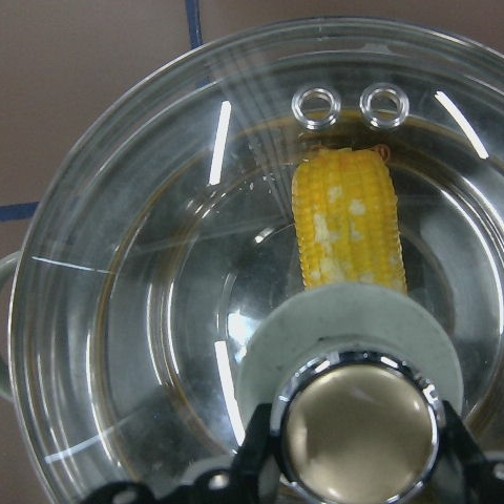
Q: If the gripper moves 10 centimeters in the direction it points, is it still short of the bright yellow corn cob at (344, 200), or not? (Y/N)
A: N
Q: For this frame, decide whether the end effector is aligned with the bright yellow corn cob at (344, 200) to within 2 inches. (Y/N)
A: N
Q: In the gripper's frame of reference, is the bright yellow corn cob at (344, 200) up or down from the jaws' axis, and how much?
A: up 7.4 centimeters
